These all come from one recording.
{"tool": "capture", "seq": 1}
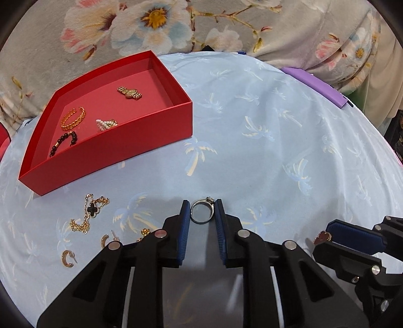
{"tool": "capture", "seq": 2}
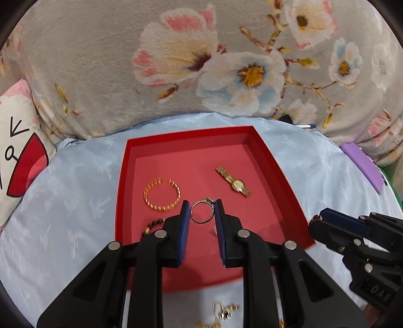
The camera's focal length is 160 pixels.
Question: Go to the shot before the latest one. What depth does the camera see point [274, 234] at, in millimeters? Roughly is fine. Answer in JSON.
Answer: {"result_mm": 111}

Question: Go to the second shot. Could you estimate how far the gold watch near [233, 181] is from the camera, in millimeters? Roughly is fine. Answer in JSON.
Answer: {"result_mm": 254}

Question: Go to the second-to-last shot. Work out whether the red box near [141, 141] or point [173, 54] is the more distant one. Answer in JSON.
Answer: {"result": "point [173, 54]"}

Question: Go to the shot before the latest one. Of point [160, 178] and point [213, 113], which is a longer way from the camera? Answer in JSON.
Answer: {"result": "point [213, 113]"}

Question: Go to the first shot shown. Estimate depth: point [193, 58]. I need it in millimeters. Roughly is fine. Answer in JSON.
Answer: {"result_mm": 326}

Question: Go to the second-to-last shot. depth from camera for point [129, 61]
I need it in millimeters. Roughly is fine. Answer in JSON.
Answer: {"result_mm": 252}

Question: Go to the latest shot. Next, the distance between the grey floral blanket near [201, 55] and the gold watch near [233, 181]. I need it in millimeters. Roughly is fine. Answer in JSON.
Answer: {"result_mm": 257}

